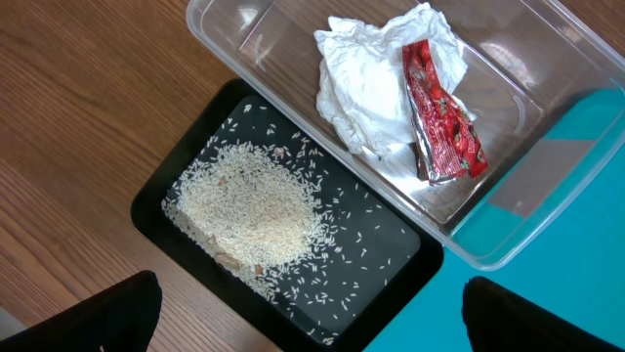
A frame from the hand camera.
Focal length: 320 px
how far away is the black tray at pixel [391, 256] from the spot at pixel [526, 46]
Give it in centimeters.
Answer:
25.8
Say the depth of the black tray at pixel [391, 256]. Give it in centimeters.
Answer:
34.4
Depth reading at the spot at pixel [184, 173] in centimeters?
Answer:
34.9
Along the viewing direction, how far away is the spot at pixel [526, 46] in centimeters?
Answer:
32.0
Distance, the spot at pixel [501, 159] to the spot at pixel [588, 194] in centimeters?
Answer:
9.6
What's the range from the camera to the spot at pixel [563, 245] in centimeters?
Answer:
33.4
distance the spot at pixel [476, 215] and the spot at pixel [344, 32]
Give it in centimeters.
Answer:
22.7
